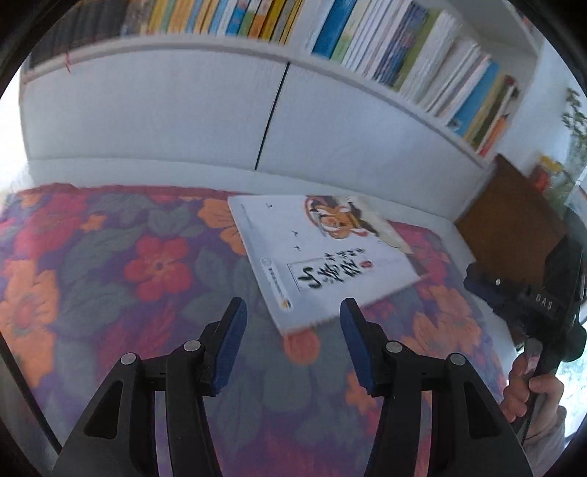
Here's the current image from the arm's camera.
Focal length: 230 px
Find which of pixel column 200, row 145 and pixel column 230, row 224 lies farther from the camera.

pixel column 200, row 145

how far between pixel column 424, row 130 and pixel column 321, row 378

15.7 inches

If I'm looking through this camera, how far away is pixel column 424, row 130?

12.0 inches

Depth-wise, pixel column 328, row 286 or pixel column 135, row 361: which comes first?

pixel column 135, row 361

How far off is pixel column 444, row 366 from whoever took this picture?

2.4 inches

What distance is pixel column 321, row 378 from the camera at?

5.9 inches

